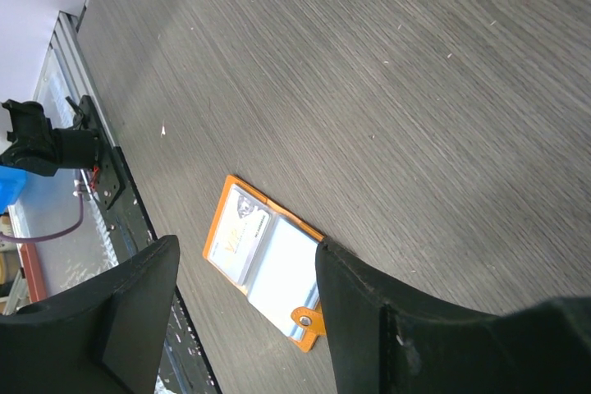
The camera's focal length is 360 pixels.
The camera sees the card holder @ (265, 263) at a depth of 33 centimetres.
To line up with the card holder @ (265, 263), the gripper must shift right.
